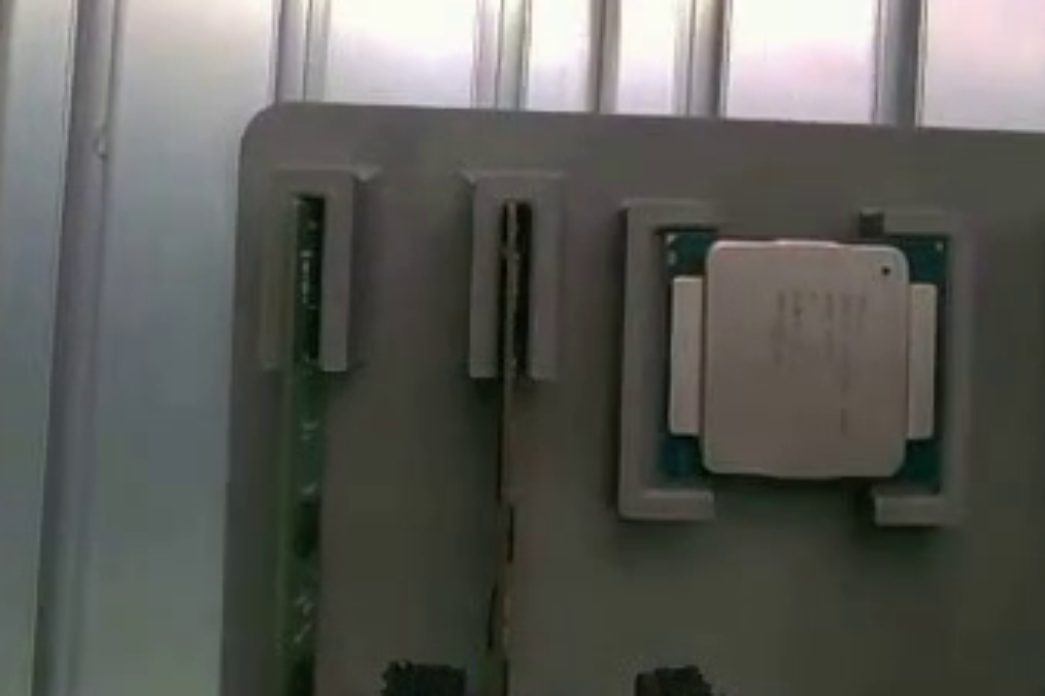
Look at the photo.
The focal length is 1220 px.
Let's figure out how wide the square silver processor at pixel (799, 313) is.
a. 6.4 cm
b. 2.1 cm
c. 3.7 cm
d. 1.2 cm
c
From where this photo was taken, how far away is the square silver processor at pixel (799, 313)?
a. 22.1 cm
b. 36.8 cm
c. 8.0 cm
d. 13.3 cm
a
